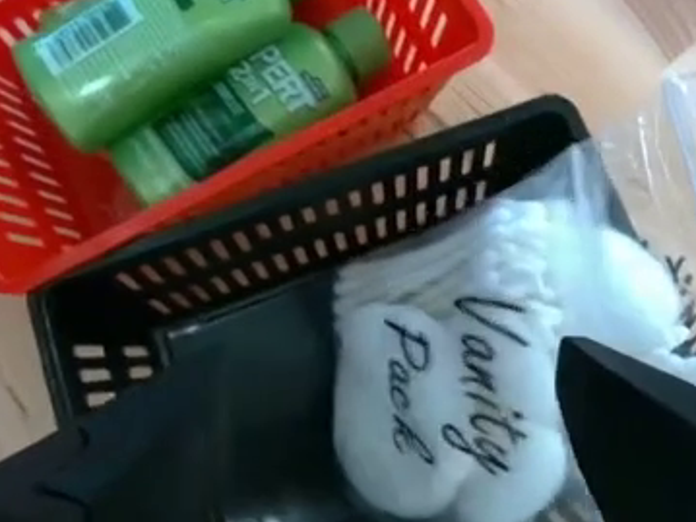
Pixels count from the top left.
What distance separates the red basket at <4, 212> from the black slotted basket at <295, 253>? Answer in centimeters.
8.5 centimetres.
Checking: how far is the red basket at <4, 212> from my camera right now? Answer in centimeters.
18.1 centimetres.
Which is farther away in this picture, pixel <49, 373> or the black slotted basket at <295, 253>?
The black slotted basket at <295, 253>.
